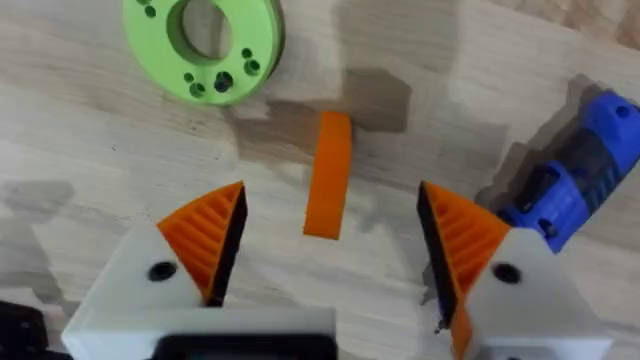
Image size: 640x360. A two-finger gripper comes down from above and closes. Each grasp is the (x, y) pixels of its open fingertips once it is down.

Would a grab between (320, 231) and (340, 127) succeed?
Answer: Yes

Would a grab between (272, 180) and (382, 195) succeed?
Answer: Yes

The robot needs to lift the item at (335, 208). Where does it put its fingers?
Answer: [[292, 173], [365, 182]]

